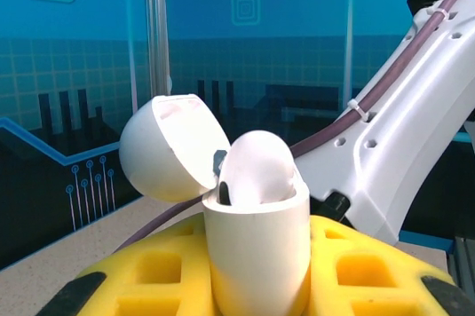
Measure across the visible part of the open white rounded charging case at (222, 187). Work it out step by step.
Physical span ≈ 5.0 cm
Edges: (159, 97), (305, 305)
Apparent span = sqrt((305 - 159)^2 + (305 - 97)^2) = 254 px
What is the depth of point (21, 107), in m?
0.640
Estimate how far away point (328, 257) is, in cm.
6.7
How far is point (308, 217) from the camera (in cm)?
6.6
